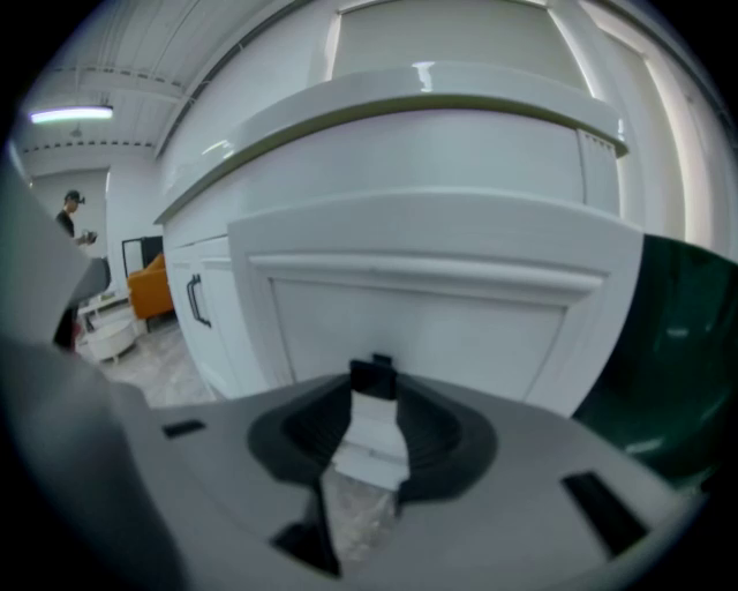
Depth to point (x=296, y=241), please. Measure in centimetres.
10.7 centimetres

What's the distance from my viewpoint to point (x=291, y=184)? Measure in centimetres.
15.1 centimetres

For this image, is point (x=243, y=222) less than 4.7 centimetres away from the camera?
nope

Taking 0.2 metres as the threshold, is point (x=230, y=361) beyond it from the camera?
yep

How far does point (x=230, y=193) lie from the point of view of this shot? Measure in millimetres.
186 millimetres

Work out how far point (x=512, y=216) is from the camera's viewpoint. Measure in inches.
2.8 inches

